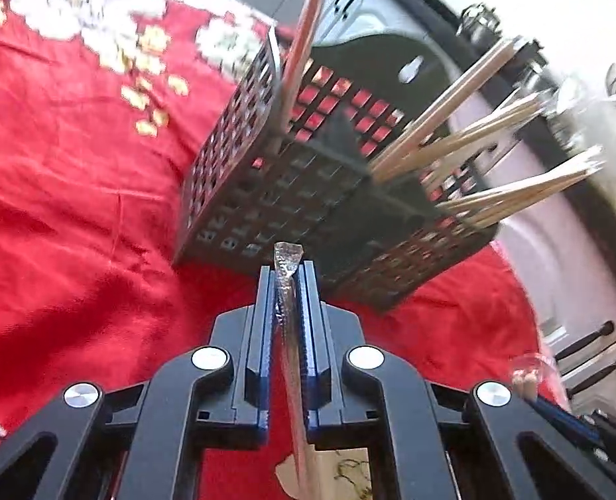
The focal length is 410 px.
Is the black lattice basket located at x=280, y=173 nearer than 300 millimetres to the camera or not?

Yes.

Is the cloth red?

Yes, the cloth is mostly red.

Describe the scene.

A dark gripper with two jaws is positioned around a thin, upright stick over a red cloth with a floral pattern. Behind it is a dark lattice holder with several long, thin sticks in it. More objects are blurred in the background.

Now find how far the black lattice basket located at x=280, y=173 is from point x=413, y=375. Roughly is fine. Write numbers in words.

One hundred twenty-seven millimetres.

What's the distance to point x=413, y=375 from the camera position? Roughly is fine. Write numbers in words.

Seventy-nine millimetres.

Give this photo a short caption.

Gripper at a dark lattice holder

